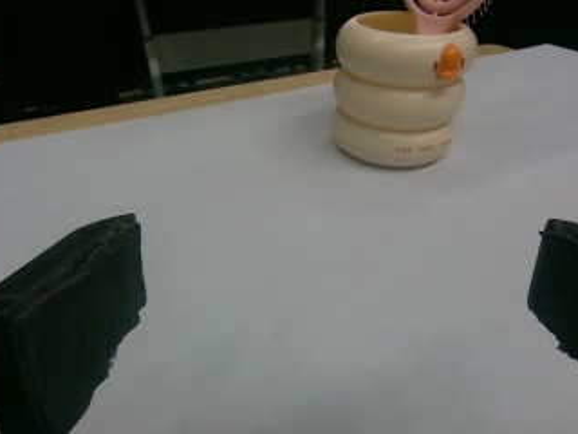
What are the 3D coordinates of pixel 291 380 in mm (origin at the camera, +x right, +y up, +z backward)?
(1, -72, -173)

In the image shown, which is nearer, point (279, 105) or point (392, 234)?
point (392, 234)

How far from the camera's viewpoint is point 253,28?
5.556ft

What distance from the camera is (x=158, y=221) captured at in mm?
263

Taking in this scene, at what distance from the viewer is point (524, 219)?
0.259m

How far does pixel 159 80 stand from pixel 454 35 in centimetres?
155.6

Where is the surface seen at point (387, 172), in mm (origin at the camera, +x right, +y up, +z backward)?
(78, 35, -307)

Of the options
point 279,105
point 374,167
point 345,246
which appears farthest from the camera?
point 279,105

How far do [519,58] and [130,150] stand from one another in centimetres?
52.3

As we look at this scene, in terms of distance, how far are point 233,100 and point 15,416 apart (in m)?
0.431

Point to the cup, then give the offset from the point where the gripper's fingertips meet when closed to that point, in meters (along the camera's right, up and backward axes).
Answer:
(396,85), offset (0.062, 0.099, -0.158)

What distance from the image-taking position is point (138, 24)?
4.950 feet

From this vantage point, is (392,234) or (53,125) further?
(53,125)

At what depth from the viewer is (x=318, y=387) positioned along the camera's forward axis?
170 mm

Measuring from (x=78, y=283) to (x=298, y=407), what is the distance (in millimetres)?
125

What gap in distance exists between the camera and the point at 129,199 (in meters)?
0.281

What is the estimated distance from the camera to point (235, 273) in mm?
224

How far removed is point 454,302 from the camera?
0.205 metres
